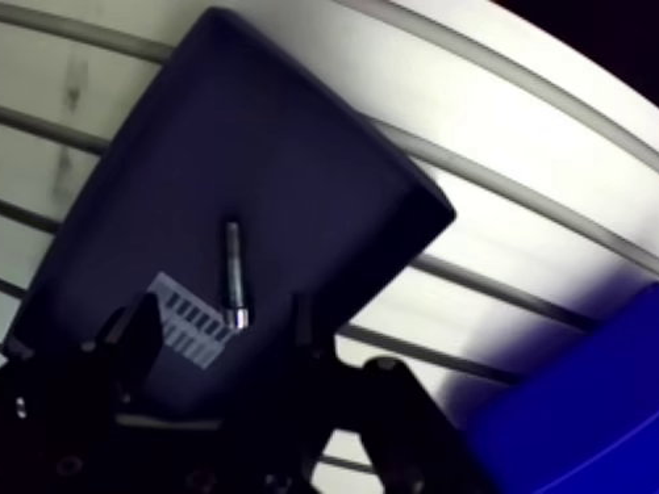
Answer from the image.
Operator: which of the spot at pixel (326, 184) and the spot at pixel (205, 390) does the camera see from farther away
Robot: I think the spot at pixel (205, 390).
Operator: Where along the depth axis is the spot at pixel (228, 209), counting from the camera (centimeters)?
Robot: Somewhere near 22.2cm.
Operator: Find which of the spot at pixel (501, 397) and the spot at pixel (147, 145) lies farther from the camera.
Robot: The spot at pixel (501, 397) is deeper.
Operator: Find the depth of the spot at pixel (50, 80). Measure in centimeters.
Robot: Close to 19.7cm.
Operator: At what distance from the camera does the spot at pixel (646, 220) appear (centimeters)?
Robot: Roughly 23.3cm from the viewpoint.
